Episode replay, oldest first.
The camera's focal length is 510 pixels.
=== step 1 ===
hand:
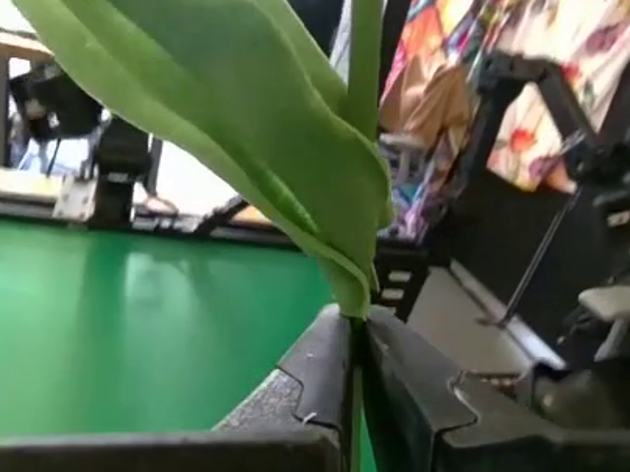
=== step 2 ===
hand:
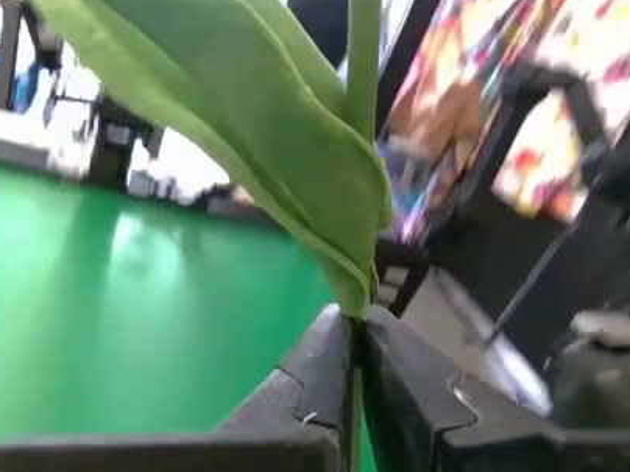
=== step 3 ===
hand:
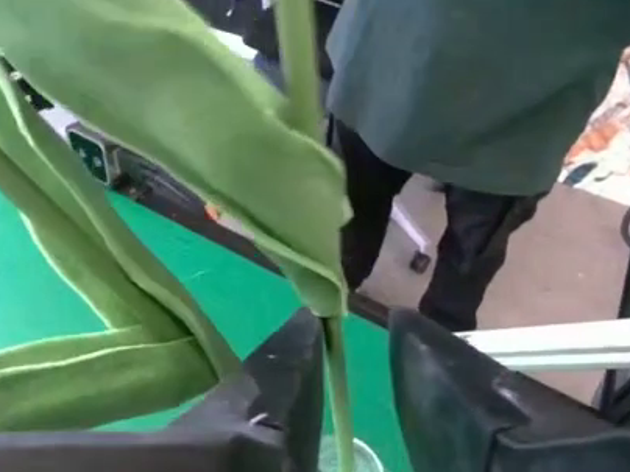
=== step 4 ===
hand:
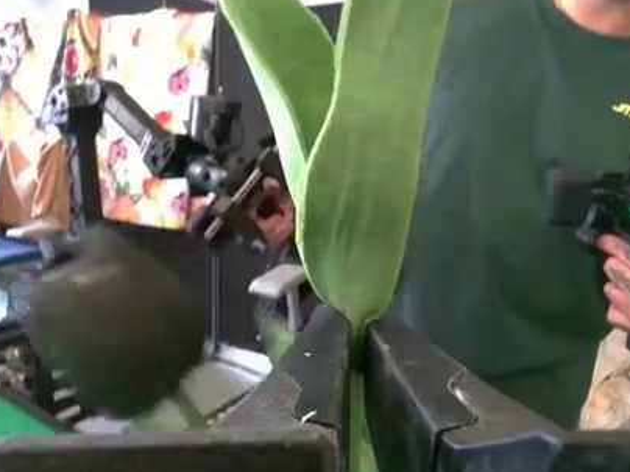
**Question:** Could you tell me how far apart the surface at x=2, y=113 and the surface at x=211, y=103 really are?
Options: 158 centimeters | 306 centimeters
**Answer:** 306 centimeters

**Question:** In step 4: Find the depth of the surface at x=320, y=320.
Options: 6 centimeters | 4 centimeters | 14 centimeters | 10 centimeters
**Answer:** 10 centimeters

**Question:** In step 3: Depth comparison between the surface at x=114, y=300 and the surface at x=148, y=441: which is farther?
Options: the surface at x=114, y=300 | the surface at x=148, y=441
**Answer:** the surface at x=114, y=300

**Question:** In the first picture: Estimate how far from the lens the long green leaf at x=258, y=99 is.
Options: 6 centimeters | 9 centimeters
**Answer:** 9 centimeters

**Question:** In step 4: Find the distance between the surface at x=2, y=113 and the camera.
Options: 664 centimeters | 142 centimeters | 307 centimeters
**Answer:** 307 centimeters

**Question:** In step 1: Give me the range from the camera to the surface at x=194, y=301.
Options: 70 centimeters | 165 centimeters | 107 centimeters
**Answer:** 70 centimeters

